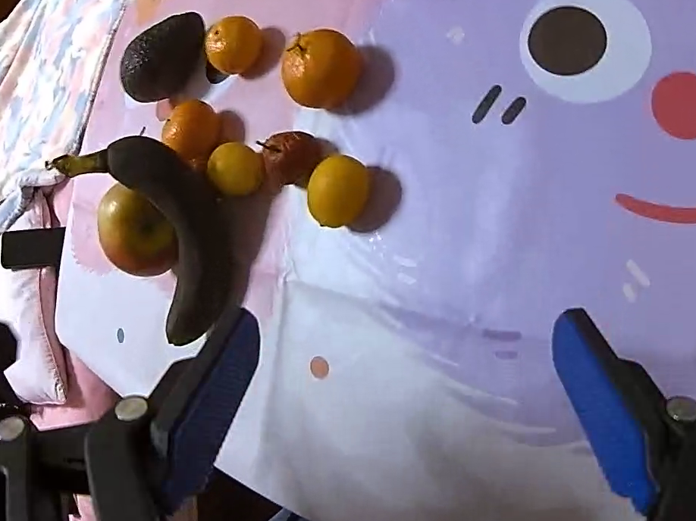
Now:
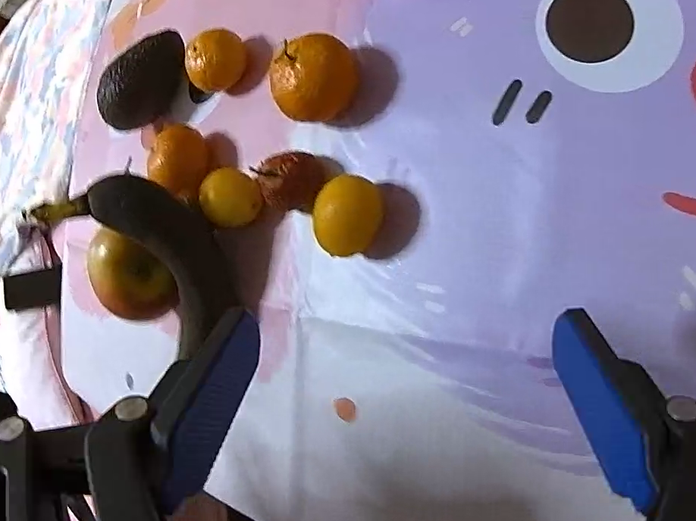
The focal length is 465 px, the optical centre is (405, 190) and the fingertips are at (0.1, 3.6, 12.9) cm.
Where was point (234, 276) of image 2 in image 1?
[232, 242]
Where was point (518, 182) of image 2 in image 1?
[490, 175]
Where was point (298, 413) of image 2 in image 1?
[277, 371]
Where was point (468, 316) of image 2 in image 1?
[436, 289]
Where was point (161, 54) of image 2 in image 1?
[183, 34]
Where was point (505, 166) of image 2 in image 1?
[480, 160]
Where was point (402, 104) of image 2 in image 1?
[395, 99]
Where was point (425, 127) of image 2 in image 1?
[414, 120]
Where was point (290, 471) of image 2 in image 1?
[266, 427]
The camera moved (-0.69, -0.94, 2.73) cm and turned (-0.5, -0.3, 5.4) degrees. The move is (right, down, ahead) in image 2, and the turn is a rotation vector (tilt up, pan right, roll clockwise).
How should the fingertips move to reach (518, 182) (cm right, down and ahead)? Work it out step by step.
In image 1: (490, 175)
Lens distortion: too large to triangulate
Depth by eye ≈ 18.8 cm
Right of the camera = (x - centre x) · depth / focal length = (518 - 405) · 18.8 / 465 = 4.6 cm
Down from the camera = (y - centre y) · depth / focal length = (182 - 190) · 18.8 / 465 = -0.3 cm
From the fingertips = (right, down, depth) - fingertips = (4.6, -0.3, 18.8) - (0.1, 3.6, 12.9) = (4.5, -3.9, 5.9) cm
Is that point where the fingertips would close? no
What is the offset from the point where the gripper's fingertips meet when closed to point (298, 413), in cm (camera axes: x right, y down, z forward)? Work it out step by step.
In image 1: (277, 371)
Lens distortion: too large to triangulate
Depth by eye ≈ 22.0 cm
Right of the camera ≈ -5.7 cm
Down from the camera ≈ 11.8 cm
From the fingertips = (right, down, depth) - fingertips = (-5.7, 11.8, 22.0) - (0.1, 3.6, 12.9) = (-5.8, 8.2, 9.1) cm
Is that point where the fingertips would close? no
